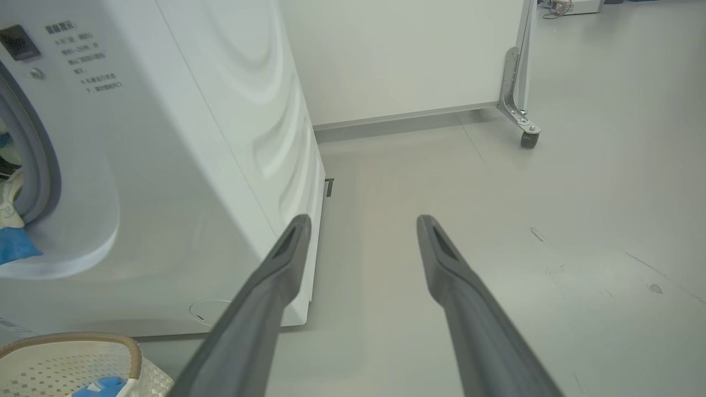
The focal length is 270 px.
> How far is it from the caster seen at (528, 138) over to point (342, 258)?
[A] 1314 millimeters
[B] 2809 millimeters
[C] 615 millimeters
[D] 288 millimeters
[C] 615 millimeters
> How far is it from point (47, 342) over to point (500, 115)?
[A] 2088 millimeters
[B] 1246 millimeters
[B] 1246 millimeters
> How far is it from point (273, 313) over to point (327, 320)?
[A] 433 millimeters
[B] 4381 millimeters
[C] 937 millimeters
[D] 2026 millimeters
[A] 433 millimeters
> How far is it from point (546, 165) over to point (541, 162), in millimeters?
14 millimeters
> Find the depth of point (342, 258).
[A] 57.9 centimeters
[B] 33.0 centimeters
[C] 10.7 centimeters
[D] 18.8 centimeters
[A] 57.9 centimeters
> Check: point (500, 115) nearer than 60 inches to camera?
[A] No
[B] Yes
[B] Yes
